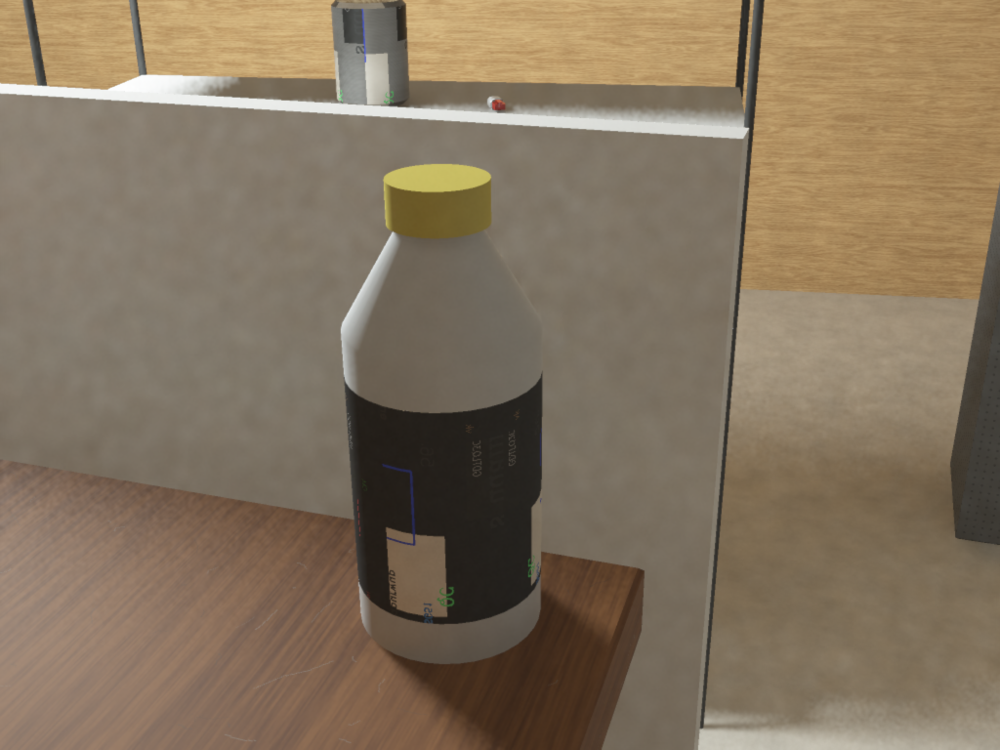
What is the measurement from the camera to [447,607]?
0.345 meters

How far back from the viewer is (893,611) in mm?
1698

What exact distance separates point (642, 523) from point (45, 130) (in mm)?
336

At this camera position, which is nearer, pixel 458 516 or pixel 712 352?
pixel 458 516

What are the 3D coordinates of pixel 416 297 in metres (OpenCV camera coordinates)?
(-0.023, -0.021, 0.314)

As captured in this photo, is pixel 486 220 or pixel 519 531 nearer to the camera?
pixel 486 220

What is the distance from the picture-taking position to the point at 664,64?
9.000 ft

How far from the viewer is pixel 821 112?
2734 millimetres

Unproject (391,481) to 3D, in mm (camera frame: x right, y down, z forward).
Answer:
(-31, 31, 331)

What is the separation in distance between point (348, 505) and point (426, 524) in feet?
0.827

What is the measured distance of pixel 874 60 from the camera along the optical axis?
2667 mm

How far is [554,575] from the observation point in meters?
0.396

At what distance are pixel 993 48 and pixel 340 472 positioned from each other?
250.5 cm

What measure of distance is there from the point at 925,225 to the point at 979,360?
1061mm

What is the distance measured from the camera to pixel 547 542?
55.0cm

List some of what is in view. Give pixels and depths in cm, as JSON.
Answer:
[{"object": "bottle", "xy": [444, 428], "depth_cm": 32.0}]

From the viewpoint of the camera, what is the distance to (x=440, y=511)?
331 millimetres

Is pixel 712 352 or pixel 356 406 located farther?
pixel 712 352
